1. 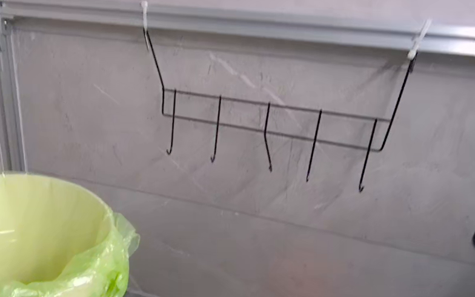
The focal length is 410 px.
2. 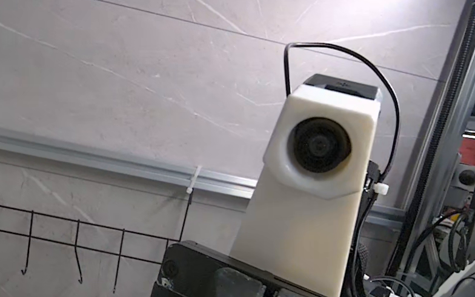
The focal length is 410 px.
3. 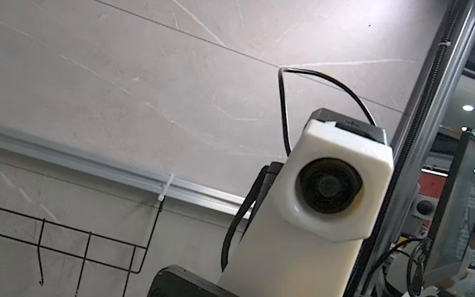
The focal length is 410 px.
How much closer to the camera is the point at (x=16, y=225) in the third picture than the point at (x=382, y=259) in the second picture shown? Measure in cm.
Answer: 16.8 cm
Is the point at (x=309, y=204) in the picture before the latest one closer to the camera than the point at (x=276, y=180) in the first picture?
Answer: yes
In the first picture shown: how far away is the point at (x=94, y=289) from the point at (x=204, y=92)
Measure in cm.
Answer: 41.6 cm
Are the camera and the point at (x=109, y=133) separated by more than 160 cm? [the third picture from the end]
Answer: no
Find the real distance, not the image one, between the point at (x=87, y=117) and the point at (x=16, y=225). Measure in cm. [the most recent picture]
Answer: 19.9 cm
